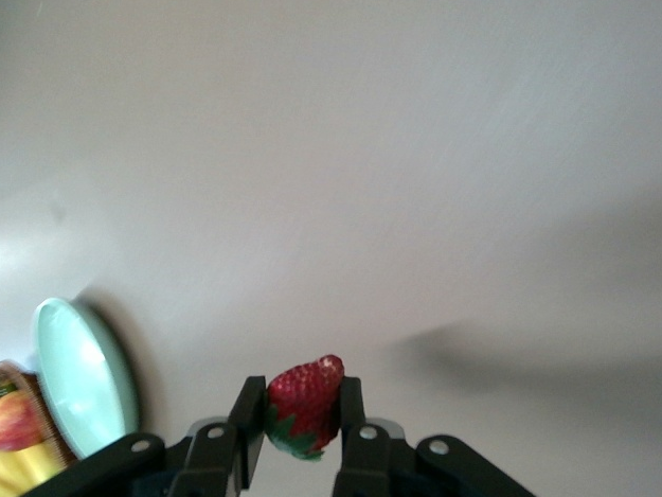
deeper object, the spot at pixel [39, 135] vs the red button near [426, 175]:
Not found.
